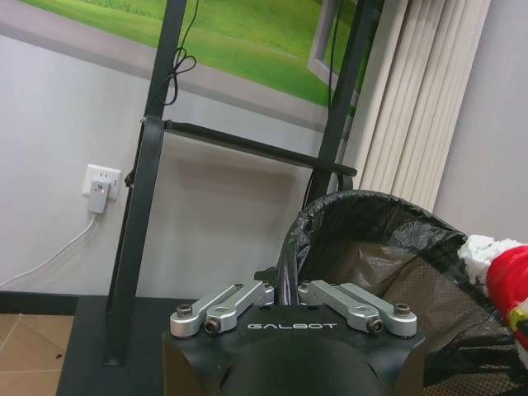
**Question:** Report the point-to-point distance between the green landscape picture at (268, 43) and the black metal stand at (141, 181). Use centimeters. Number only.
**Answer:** 60.4

